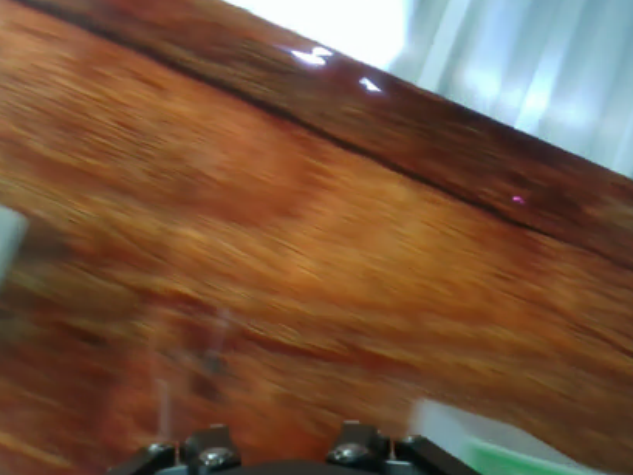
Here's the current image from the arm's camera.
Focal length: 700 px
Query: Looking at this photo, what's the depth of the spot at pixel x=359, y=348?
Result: I'd say 0.519 m.
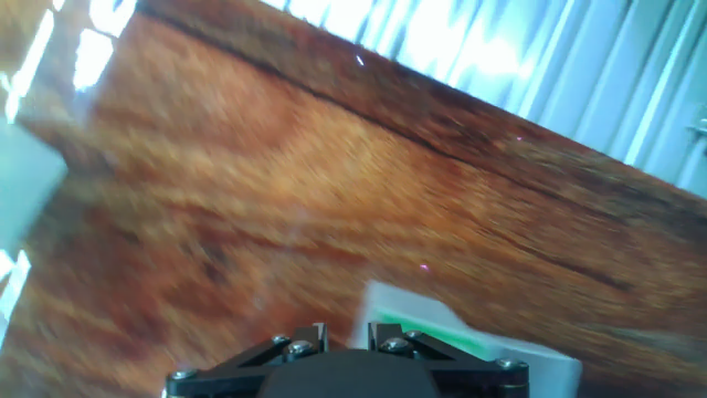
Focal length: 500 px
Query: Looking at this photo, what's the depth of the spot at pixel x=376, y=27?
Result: I'd say 0.512 m.
